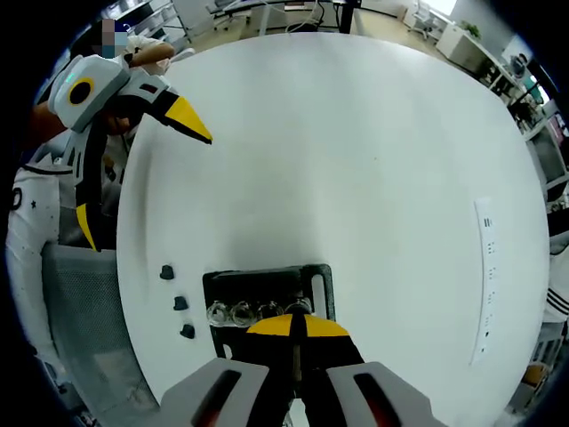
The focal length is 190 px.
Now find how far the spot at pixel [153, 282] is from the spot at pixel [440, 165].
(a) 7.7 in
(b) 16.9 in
b
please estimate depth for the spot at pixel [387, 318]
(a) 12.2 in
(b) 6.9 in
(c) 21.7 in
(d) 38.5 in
b
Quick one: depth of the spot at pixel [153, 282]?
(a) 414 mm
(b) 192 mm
b
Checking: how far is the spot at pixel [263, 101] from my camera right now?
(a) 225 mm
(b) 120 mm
a
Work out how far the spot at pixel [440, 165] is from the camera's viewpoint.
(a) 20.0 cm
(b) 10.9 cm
a
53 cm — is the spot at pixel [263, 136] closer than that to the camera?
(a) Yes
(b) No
a
